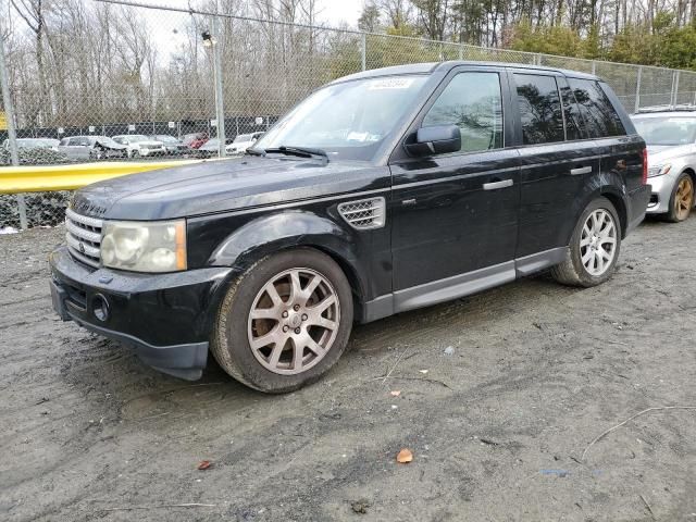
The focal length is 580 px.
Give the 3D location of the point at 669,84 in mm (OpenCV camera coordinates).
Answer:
(11087, -6097, 19984)

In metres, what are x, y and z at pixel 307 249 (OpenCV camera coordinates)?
(-0.22, -0.06, 3.18)

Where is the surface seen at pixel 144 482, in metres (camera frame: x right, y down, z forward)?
(-0.87, 0.95, 2.48)

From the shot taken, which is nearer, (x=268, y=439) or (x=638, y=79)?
(x=268, y=439)

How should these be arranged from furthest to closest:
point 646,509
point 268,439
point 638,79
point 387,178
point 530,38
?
point 530,38 → point 638,79 → point 387,178 → point 268,439 → point 646,509

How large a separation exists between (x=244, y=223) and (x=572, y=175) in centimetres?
287

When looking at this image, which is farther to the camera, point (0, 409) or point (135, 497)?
point (0, 409)

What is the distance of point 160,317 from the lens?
9.16 feet

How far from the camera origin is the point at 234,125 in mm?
8625

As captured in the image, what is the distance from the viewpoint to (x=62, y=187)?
23.1 ft

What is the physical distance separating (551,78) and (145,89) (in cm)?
552

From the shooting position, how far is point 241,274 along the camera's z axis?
294 cm

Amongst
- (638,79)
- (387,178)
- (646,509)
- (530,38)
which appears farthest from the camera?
(530,38)

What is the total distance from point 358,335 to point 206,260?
1.58 meters

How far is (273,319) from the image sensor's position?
312 cm

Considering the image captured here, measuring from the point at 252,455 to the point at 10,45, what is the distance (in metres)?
6.62

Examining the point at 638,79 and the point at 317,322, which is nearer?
the point at 317,322

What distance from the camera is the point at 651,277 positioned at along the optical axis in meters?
5.44

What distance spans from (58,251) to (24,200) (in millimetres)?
4809

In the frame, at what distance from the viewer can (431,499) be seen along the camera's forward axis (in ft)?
7.66

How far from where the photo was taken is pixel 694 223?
26.8ft

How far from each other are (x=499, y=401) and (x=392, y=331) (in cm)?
120

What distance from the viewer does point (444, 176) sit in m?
3.71
